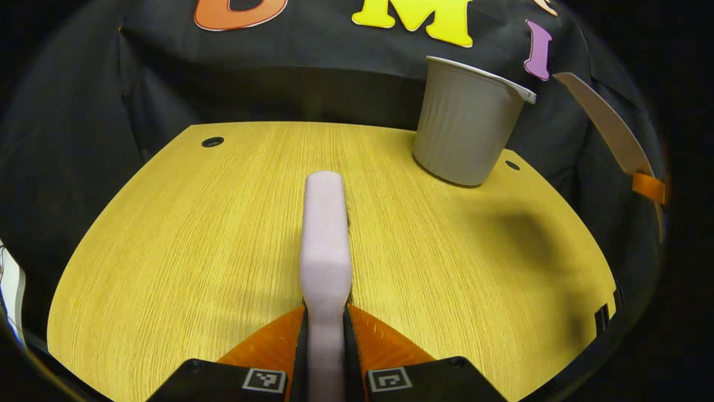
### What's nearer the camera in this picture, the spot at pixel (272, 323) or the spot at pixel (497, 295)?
The spot at pixel (272, 323)

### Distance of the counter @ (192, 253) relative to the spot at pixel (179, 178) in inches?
7.8 inches

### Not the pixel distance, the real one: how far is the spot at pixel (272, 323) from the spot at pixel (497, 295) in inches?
10.5 inches

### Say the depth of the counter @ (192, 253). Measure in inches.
8.7 inches

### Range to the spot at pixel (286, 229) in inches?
10.9 inches

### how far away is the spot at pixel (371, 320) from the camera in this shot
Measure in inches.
5.1 inches

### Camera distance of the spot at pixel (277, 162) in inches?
15.9 inches

